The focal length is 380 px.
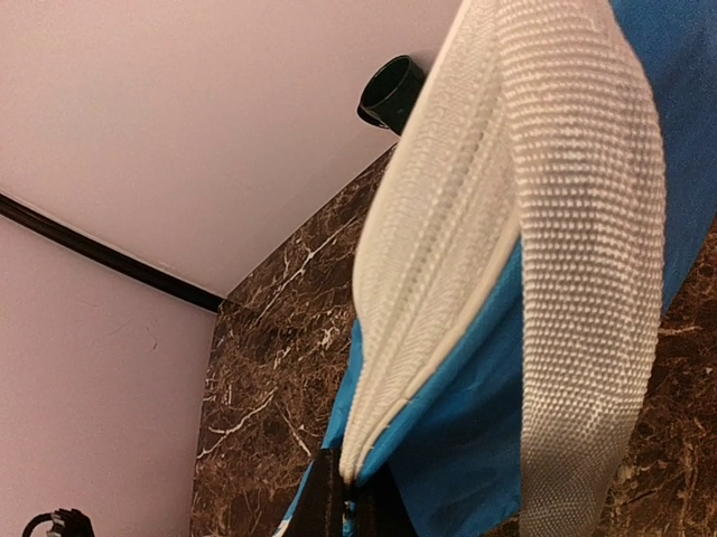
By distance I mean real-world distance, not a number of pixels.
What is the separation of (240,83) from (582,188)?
20.68 inches

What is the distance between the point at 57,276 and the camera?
64.5 cm

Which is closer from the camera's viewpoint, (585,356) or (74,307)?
(585,356)

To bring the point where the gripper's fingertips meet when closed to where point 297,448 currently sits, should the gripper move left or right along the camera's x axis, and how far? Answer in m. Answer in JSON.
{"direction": "left", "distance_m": 0.059}

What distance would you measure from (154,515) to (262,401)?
1.178 ft

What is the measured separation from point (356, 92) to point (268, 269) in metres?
0.35

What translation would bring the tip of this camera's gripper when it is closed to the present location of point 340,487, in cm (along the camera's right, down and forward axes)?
(-0.2, -0.5, -2.0)

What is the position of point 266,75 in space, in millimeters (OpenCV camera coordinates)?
(-112, -265, 470)

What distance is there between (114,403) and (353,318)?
53.0cm

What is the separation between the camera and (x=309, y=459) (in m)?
0.39

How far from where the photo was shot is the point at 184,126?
0.53 metres

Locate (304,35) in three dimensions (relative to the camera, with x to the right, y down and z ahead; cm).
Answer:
(-5.6, -30.0, 42.8)

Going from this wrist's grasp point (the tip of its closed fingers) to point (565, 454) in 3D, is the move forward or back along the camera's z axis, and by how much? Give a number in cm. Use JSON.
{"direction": "back", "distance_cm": 2.8}

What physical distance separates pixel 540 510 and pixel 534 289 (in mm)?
55

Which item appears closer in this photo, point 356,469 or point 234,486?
point 356,469

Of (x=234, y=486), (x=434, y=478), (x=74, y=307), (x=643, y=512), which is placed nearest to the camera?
(x=434, y=478)

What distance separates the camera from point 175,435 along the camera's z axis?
66.6 centimetres

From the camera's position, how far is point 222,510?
1.572ft

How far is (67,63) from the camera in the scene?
41.3 centimetres

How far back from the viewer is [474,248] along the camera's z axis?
2.48 inches

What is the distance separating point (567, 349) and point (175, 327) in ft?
2.80

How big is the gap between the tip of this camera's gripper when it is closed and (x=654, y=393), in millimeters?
199

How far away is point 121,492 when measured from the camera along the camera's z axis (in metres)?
0.53

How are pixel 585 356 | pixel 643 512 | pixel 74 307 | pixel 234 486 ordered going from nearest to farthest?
pixel 585 356 → pixel 643 512 → pixel 234 486 → pixel 74 307

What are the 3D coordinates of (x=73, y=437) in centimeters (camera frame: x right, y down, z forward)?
(-49.5, 30.4, 52.4)

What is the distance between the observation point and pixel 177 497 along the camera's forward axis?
59.8cm

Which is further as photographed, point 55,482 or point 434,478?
point 55,482
